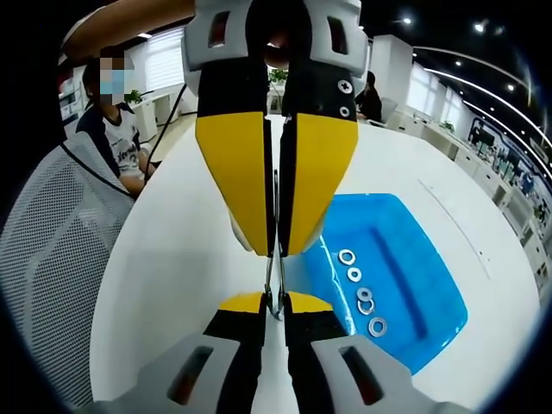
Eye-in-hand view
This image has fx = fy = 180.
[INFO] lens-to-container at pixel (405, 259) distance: 155 millimeters
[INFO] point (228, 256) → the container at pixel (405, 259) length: 187 millimeters
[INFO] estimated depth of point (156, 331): 104 millimeters
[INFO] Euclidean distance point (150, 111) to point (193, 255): 3540 millimeters
